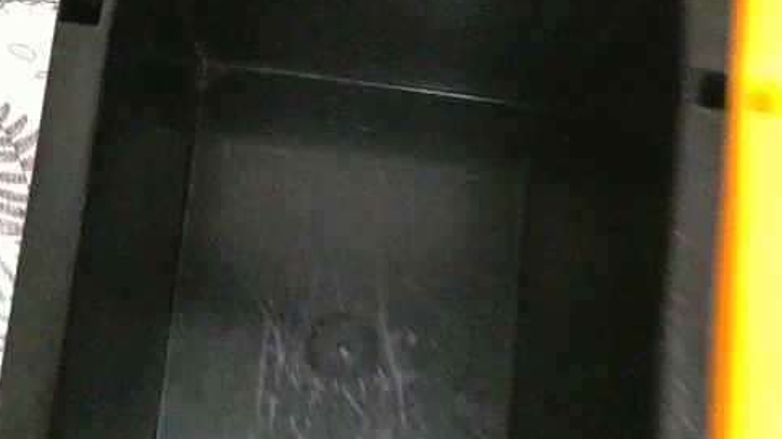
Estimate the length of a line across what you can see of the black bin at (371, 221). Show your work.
True size ~ 11.7 cm
Opposite edges: (29, 210), (712, 249)
Size in pixels = sqrt((712 - 29)**2 + (249 - 210)**2) = 684 px
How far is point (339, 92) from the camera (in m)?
0.185
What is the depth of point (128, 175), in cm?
12.4
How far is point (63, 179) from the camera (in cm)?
10.3
